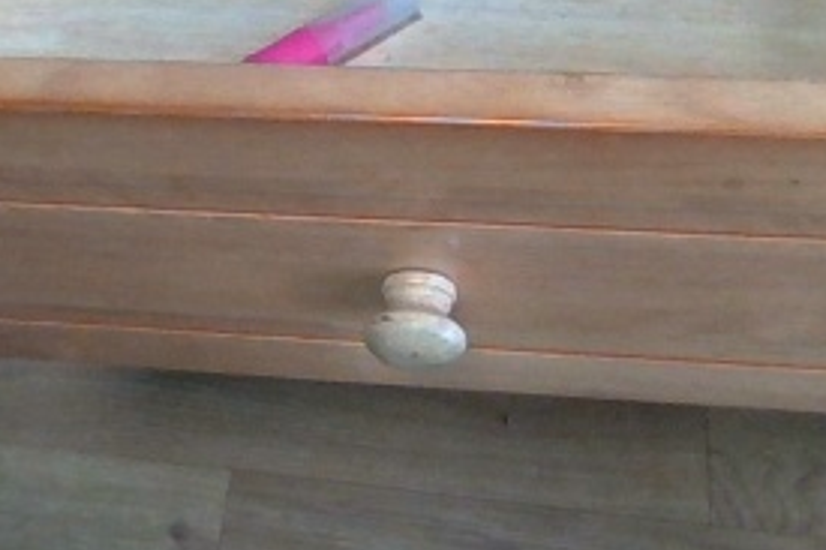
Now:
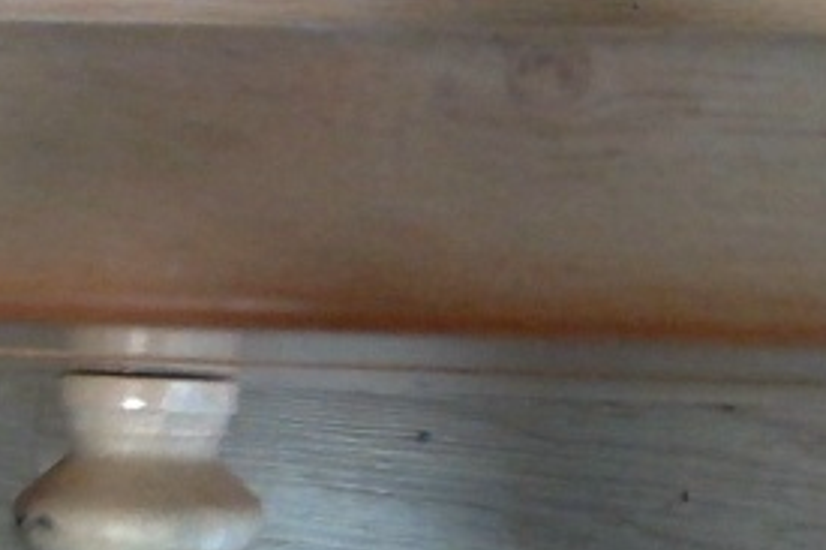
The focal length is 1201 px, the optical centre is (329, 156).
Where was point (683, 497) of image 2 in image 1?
out of view
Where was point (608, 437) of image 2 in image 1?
out of view
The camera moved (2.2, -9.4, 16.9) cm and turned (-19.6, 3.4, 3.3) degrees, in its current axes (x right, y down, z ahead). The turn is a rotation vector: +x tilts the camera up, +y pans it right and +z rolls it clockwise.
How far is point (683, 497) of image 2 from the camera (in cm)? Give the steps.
In image 1: out of view, so can't triangulate
Depth ≈ 42.4 cm
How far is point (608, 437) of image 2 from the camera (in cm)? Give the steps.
In image 1: out of view, so can't triangulate
Depth ≈ 43.0 cm
